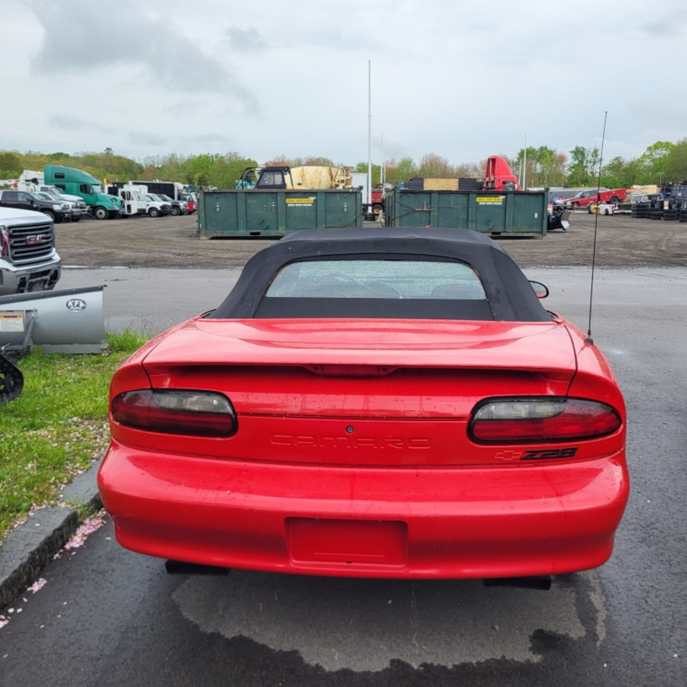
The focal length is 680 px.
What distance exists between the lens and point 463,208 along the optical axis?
1011 inches

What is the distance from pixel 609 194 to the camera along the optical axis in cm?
5800

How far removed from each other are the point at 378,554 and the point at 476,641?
2.17ft

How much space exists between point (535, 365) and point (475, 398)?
0.23m

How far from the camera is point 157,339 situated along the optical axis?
9.41ft

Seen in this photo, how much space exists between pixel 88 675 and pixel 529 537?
1602 millimetres

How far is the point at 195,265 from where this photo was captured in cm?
1745

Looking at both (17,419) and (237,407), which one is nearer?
(237,407)

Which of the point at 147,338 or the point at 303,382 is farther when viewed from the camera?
the point at 147,338

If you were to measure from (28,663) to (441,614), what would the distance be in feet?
5.08

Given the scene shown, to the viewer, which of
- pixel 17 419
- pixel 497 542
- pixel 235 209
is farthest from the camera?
pixel 235 209

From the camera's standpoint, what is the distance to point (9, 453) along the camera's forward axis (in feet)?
13.4

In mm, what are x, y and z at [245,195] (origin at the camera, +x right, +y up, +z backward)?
(-3678, 5540, -25594)

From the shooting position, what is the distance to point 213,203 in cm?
2602

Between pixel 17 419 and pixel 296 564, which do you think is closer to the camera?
pixel 296 564

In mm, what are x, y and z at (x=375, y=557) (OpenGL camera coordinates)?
(106, -704, -2252)

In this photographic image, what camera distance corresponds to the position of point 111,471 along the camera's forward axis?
8.08ft

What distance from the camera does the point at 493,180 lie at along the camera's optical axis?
28938 mm

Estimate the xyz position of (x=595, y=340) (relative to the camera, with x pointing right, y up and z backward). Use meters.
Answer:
(2.88, 0.03, -7.79)

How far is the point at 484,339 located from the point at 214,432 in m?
1.05

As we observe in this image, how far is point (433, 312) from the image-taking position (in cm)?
319

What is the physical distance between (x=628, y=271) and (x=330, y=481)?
15.8 m

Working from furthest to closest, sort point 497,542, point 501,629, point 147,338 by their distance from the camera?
point 147,338
point 501,629
point 497,542
